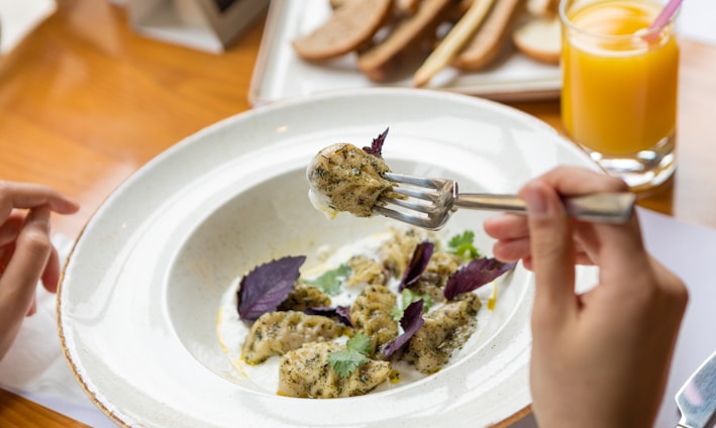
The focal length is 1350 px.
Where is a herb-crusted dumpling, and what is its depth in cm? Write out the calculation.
Position in the image: (323, 378)
Edge pixels: (279, 370), (388, 377)
Apparent span = √((388 − 279)² + (377 − 370)²) = 109 px
Physical span ≈ 5.8 cm
Distance from the camera = focal length × physical span ÷ apparent span = 1350 × 5.8 ÷ 109 = 71.8 cm
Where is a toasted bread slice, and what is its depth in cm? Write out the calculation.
Position in the image: (539, 39)
Edge pixels: (516, 29), (560, 47)
Apparent span = √((560 − 516)² + (47 − 29)²) = 48 px
Physical span ≈ 3.4 cm
Distance from the camera = focal length × physical span ÷ apparent span = 1350 × 3.4 ÷ 48 = 95.6 cm
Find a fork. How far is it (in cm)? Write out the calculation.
Position in the image: (447, 199)
Edge pixels: (379, 199), (633, 207)
Apparent span = √((633 − 379)² + (207 − 199)²) = 254 px
Physical span ≈ 12.7 cm
Distance from the camera = focal length × physical span ÷ apparent span = 1350 × 12.7 ÷ 254 = 67.5 cm
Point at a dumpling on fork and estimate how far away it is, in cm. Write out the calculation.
Position in the image: (346, 180)
Edge pixels: (307, 178), (393, 184)
Apparent span = √((393 − 307)² + (184 − 178)²) = 86 px
Physical span ≈ 4.6 cm
Distance from the camera = focal length × physical span ÷ apparent span = 1350 × 4.6 ÷ 86 = 72.2 cm
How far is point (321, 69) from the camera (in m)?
1.004
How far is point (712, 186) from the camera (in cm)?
84.7
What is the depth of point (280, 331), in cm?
75.5
